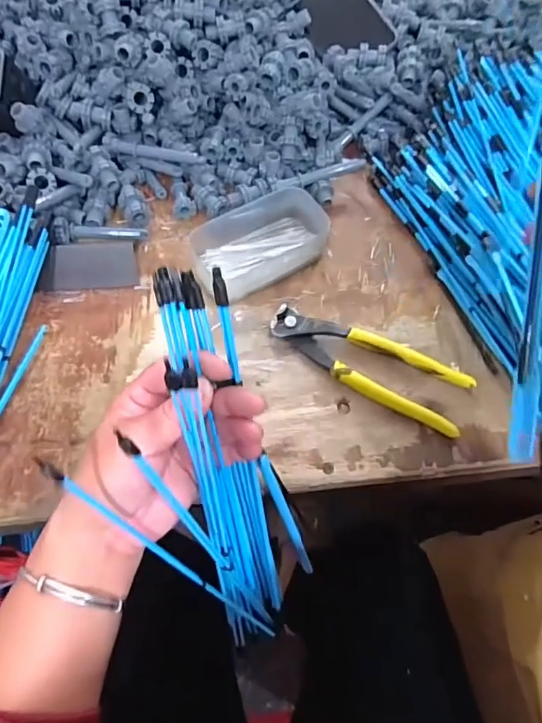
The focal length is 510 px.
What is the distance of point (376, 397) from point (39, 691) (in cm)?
27.6

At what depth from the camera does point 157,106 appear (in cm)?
47.9

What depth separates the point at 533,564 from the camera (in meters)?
0.471

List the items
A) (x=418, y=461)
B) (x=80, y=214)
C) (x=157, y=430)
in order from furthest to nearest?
(x=80, y=214) > (x=418, y=461) > (x=157, y=430)

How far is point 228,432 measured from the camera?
0.964 feet

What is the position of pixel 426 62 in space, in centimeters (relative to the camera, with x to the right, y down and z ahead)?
(16.9, -32.4, 54.4)

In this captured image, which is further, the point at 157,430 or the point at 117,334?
the point at 117,334

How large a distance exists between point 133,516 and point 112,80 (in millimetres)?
394

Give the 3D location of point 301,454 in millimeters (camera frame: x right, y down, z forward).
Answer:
(22, 68, 373)

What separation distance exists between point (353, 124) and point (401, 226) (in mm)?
121

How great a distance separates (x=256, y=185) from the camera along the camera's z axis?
0.469 meters

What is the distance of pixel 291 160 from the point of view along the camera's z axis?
0.475 meters

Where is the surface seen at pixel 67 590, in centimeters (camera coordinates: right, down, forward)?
(-10.9, 12.2, 27.2)

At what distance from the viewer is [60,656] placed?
0.264m

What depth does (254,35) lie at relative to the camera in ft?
1.601

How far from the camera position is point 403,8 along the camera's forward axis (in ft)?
1.783

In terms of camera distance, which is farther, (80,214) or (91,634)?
(80,214)

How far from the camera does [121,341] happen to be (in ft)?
1.343

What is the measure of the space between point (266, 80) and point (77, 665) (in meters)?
0.492

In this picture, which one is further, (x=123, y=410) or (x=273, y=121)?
(x=273, y=121)

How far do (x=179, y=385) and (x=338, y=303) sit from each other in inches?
8.55

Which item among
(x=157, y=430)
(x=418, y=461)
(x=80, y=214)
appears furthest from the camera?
(x=80, y=214)

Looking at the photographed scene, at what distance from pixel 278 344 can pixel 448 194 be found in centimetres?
20.2
